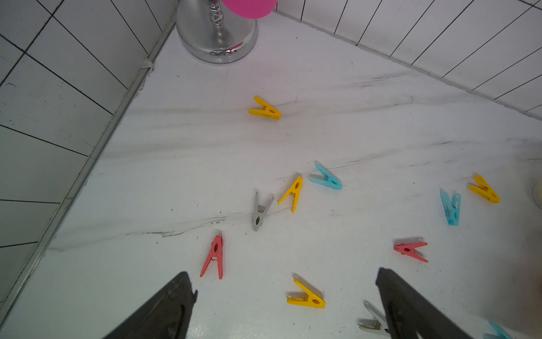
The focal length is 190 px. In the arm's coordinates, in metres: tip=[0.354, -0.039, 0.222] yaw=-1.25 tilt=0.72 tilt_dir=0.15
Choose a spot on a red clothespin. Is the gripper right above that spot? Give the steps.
Red clothespin: pixel (215, 253)
Where the gripper would land: (258, 237)
Gap right in the picture ≈ -0.062 m
Gap up in the picture ≈ -0.018 m
Picture right, in the arm's axes = (cos(yaw), sin(yaw)) = (cos(-1.25), sin(-1.25)) = (0.315, -0.949)
Picture up, in the arm's axes = (-sin(yaw), cos(yaw)) = (0.949, 0.315)
Move = gap right · picture right + gap up · picture up = -0.062 · (0.315, -0.949) + (-0.018) · (0.949, 0.315) = (-0.037, 0.053) m
Target = tip + move = (0.354, -0.039) + (-0.037, 0.053) = (0.317, 0.014) m
Distance to move = √((-0.037)² + 0.053²) = 0.065 m
Lined up (within 0.02 m)? 0.065 ≥ 0.02, so no
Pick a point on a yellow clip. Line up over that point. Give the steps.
Yellow clip: pixel (270, 112)
Where the gripper would land: (258, 237)
Gap right in the picture ≈ 0.015 m
Gap up in the picture ≈ 0.197 m
Picture right, in the arm's axes = (cos(yaw), sin(yaw)) = (cos(-1.25), sin(-1.25)) = (0.315, -0.949)
Picture up, in the arm's axes = (-sin(yaw), cos(yaw)) = (0.949, 0.315)
Move = gap right · picture right + gap up · picture up = 0.015 · (0.315, -0.949) + 0.197 · (0.949, 0.315) = (0.192, 0.048) m
Target = tip + move = (0.354, -0.039) + (0.192, 0.048) = (0.546, 0.009) m
Distance to move = √(0.192² + 0.048²) = 0.198 m
Already lined up (within 0.02 m)? 0.198 ≥ 0.02, so no
